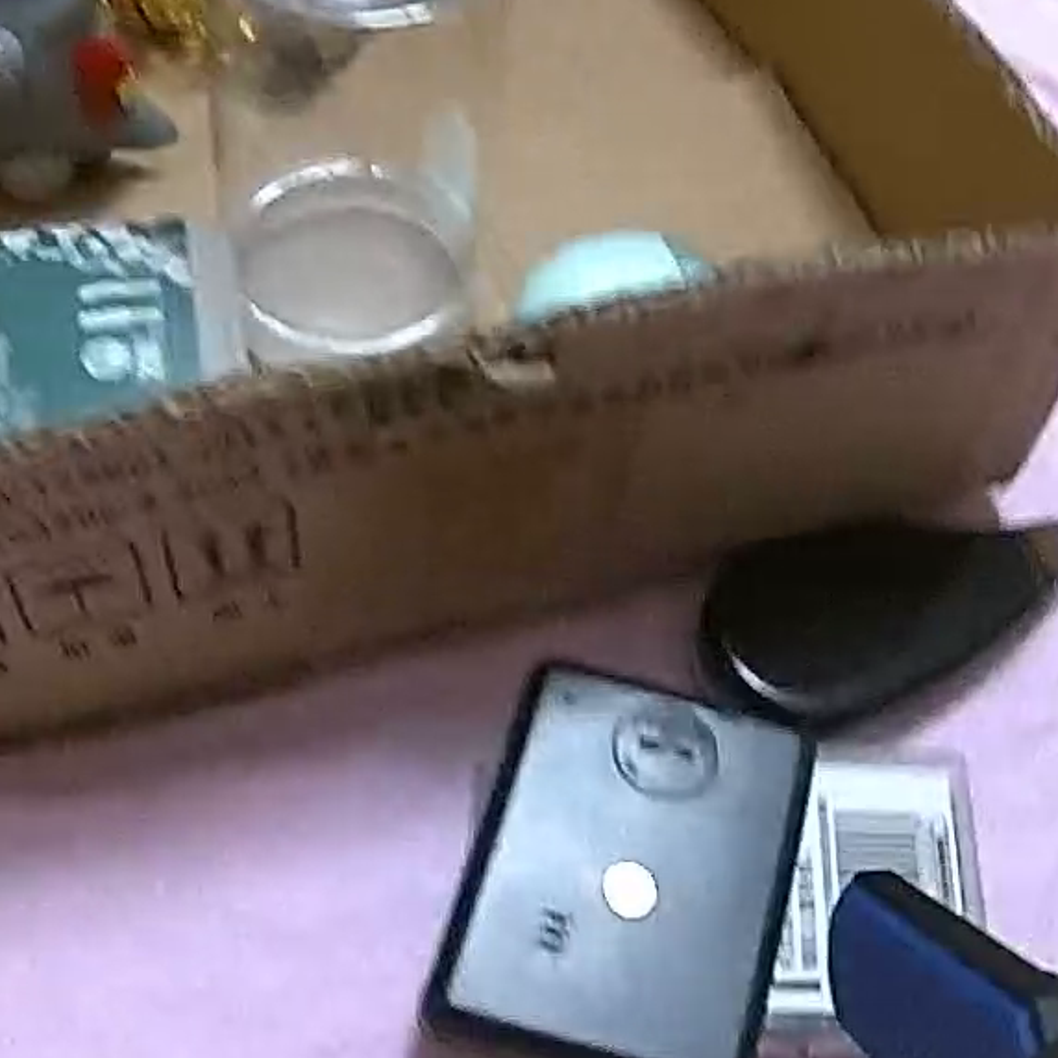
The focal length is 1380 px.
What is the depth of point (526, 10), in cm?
34.7
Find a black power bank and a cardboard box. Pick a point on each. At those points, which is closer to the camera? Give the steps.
Black power bank: at (616, 920), depth: about 20.0 cm
Cardboard box: at (731, 69), depth: about 33.0 cm
Compare the depths: 20.0 < 33.0
Closer: black power bank
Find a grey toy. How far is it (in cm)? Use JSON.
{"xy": [0, 78], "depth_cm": 25.9}
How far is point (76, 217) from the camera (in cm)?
28.9
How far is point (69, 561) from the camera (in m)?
0.196
